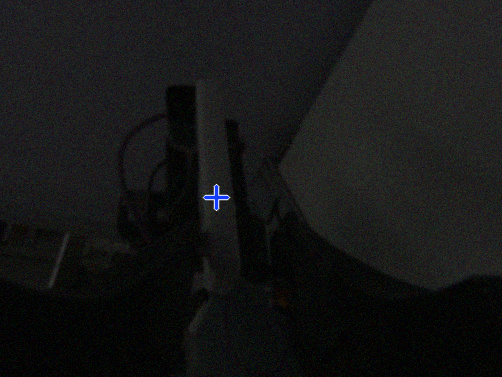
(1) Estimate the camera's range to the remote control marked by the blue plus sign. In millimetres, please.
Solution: 151 millimetres
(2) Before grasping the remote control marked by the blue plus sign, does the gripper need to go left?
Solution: yep
